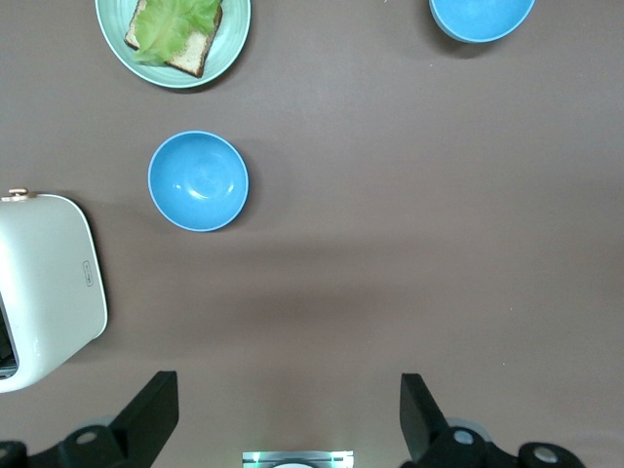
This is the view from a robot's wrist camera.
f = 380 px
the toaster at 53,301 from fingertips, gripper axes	left 0.315 m, down 0.043 m, forward 0.298 m
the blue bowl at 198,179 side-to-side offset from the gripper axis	left 0.160 m
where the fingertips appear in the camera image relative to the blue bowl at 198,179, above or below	below
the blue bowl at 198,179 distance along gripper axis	0.395 m
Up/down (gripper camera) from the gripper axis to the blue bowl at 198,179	up
